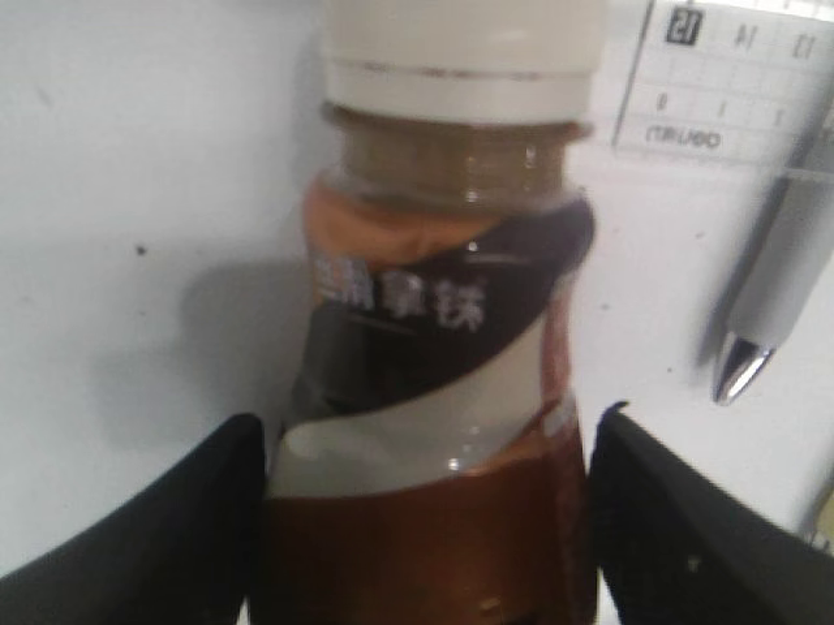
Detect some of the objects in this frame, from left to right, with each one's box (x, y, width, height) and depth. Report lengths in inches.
- silver pen: [714, 113, 120, 293], 4.6 in
- yellow object: [813, 491, 21, 64], 6.1 in

